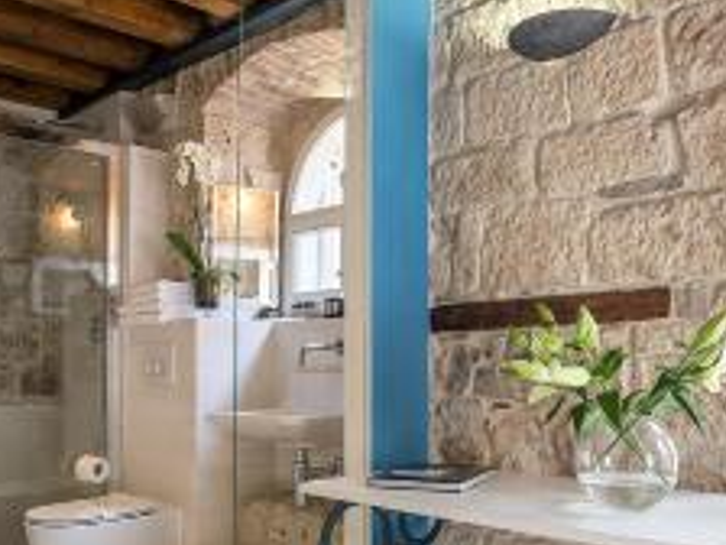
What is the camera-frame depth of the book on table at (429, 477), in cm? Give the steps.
Opposite edges: (371, 475), (486, 479)
Real span across the line of sight ≈ 30.3 cm
Apparent span = √((486 − 371)² + (479 − 475)²) = 115 px
Focal length ≈ 750 px
Distance = focal length × real span / apparent span = 750 × 30.3 / 115 = 197.6 cm
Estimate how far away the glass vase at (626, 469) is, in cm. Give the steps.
Opposite edges: (574, 463), (678, 463)
Real span across the line of sight ≈ 22.4 cm
Apparent span = 678 − 574 = 104 px
Distance = focal length × real span / apparent span = 750 × 22.4 / 104 = 161.5 cm
